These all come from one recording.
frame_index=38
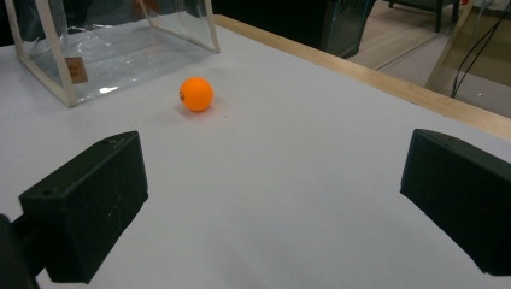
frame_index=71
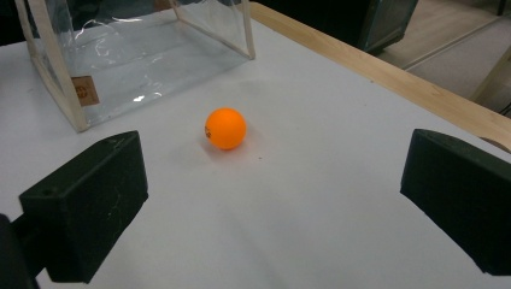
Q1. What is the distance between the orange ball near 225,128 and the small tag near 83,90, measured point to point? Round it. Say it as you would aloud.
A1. Fifteen centimetres

